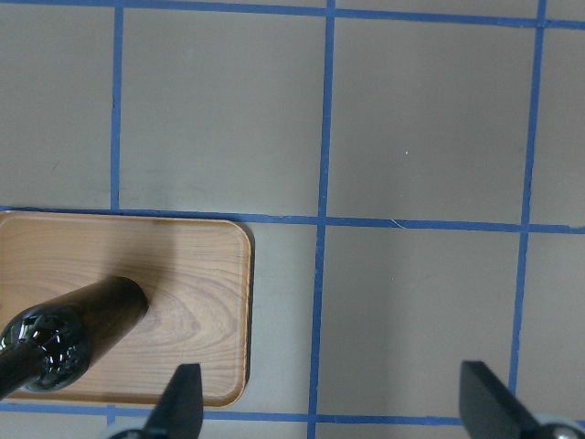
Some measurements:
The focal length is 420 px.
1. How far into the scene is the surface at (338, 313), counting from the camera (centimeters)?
Depth: 51.1 cm.
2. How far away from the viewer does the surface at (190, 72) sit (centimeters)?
Estimated at 49.3 cm.
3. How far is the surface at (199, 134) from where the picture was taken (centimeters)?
Around 49.8 cm.
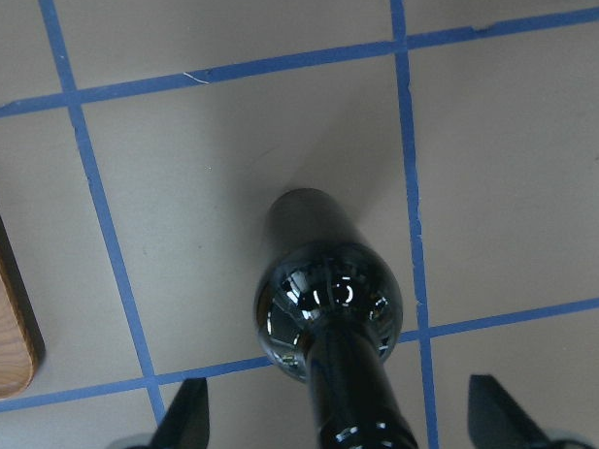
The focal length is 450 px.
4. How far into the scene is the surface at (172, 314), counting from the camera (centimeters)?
Depth: 37.6 cm.
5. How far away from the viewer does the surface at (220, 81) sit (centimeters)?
Estimated at 33.1 cm.
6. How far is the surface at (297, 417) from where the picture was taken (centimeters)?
Around 41.0 cm.
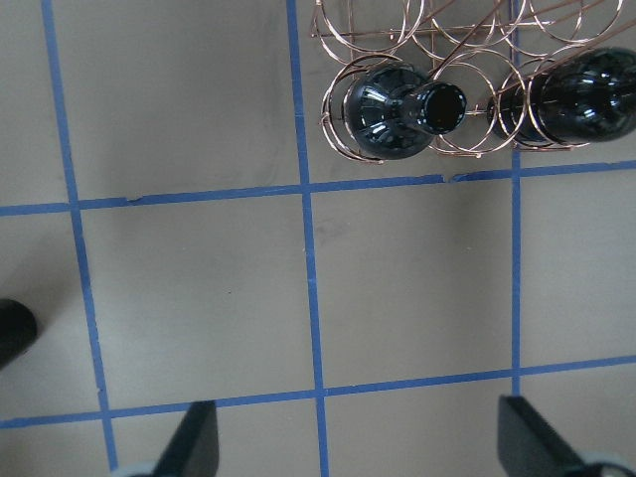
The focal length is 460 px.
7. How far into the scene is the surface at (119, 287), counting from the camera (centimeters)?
Depth: 50.5 cm.
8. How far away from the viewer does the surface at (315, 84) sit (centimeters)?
Estimated at 48.9 cm.
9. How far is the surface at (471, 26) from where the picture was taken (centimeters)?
Around 49.3 cm.
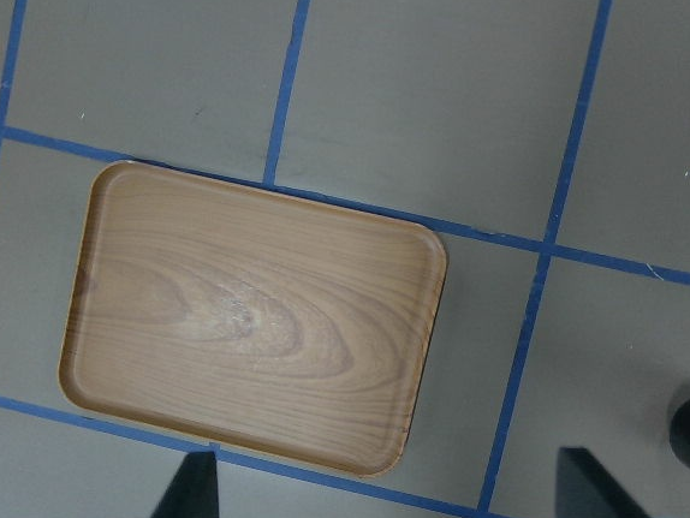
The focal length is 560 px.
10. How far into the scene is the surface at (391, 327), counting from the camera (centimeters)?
Depth: 48.3 cm.
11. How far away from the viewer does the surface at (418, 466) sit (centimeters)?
Estimated at 49.2 cm.
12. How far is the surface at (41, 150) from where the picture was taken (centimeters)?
Around 48.8 cm.
